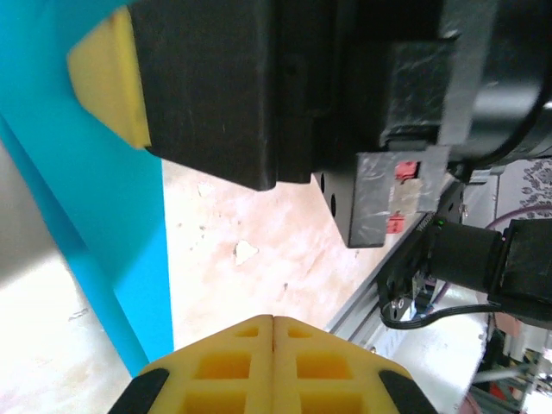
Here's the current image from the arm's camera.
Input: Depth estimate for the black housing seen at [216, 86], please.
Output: 3.3 inches
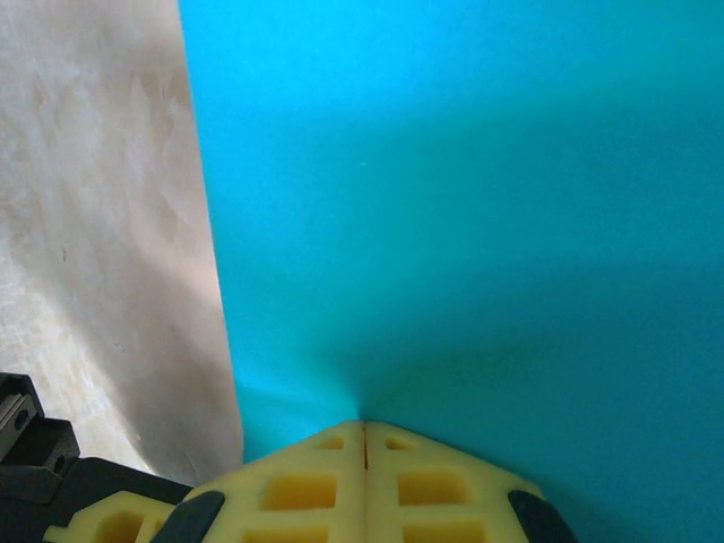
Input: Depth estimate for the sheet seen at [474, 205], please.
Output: 2.7 inches
